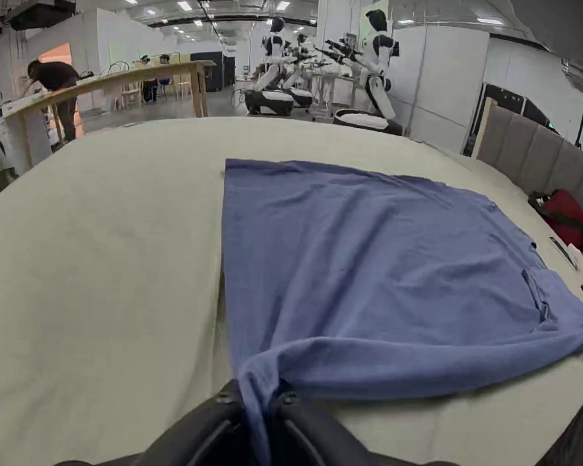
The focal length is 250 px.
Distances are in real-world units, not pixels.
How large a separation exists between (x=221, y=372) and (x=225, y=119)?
0.958m

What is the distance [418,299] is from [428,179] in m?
0.395

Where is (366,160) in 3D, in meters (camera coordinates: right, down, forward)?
(0.186, -0.182, 0.596)

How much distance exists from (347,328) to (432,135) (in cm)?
343.1

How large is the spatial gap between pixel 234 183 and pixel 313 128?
1.940ft

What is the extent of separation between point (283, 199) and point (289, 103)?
364.1 cm

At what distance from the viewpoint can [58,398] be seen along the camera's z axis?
9.6cm

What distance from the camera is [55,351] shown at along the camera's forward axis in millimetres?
125

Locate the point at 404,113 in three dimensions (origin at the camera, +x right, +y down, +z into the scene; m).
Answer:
(1.655, -1.748, 3.198)

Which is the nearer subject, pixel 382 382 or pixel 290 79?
pixel 382 382

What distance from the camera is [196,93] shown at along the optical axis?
1498 mm

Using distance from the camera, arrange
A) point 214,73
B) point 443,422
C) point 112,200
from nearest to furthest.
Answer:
point 443,422
point 112,200
point 214,73

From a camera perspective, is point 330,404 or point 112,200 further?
point 112,200

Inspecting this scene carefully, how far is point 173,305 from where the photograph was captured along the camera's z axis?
18.7 cm

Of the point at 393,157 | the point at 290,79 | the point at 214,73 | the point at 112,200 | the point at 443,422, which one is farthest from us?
the point at 214,73

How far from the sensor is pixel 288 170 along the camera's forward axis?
43.0cm

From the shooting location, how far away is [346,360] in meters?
0.135

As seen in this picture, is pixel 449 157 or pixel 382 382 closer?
pixel 382 382

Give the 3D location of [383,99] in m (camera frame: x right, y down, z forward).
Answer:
(0.986, -1.416, 2.323)

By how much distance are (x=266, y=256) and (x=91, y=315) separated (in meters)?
0.175

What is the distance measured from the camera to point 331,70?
11.343 ft

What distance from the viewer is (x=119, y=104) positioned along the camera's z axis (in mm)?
4851

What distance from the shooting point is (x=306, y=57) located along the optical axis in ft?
10.182
